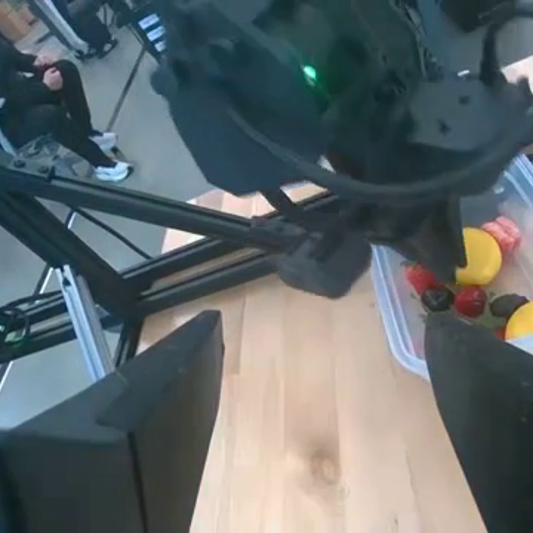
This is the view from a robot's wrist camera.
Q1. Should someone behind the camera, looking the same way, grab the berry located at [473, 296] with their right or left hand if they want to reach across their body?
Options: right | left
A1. left

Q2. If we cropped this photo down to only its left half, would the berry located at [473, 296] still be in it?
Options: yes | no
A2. no

